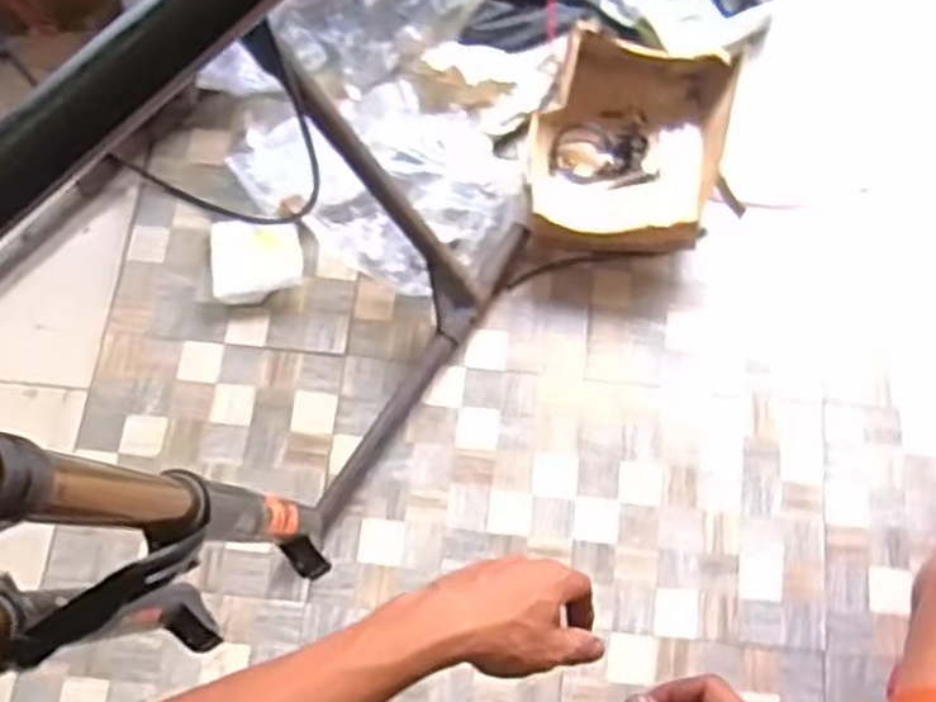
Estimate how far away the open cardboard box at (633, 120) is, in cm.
158.0
